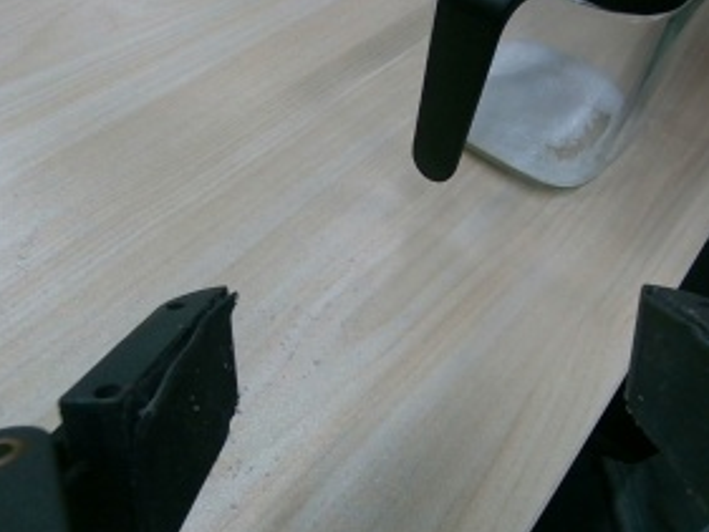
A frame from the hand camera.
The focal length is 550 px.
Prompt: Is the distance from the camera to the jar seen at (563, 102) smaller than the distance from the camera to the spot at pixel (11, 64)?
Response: yep

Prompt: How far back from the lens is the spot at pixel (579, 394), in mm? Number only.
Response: 143

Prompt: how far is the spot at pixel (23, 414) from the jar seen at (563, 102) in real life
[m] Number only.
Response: 0.171

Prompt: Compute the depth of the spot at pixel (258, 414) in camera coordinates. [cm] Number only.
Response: 14.0

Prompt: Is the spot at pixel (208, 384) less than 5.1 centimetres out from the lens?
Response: nope

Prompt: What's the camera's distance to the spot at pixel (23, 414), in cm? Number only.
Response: 13.9

